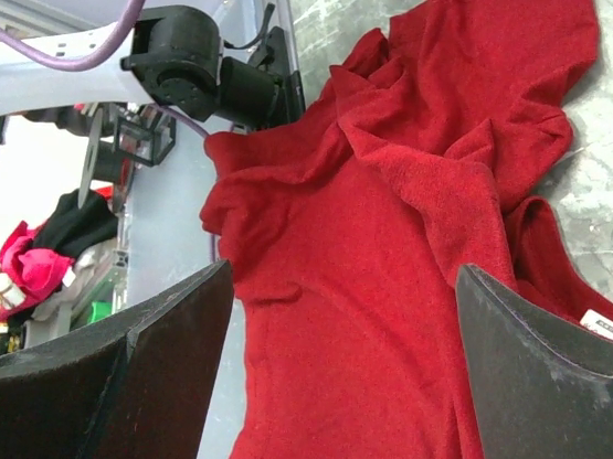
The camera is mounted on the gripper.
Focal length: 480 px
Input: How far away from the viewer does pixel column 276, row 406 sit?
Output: approx. 412 mm
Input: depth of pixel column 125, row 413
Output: approx. 87 mm
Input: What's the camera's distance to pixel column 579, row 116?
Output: approx. 246 mm
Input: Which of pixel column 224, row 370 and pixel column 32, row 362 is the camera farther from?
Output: pixel column 224, row 370
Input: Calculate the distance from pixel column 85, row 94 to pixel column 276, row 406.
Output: approx. 334 mm
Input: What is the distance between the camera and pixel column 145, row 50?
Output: approx. 432 mm
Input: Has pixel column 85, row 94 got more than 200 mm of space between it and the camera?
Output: yes
